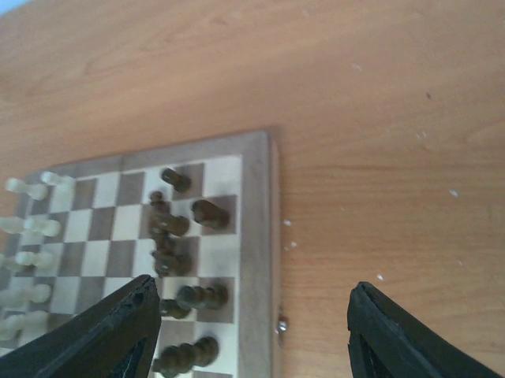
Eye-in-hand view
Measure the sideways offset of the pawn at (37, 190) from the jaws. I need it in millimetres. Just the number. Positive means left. 223
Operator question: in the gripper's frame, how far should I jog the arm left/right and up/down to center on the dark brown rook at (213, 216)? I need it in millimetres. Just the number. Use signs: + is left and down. 29, 43
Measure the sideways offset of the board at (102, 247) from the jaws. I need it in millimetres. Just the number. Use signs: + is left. 133
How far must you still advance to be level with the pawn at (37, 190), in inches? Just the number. 7.9
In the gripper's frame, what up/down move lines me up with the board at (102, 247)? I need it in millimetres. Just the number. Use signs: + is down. 97
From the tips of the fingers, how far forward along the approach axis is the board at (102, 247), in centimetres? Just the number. 14.1
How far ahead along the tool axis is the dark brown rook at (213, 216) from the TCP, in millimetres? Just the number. 108
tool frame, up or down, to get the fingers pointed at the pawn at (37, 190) down
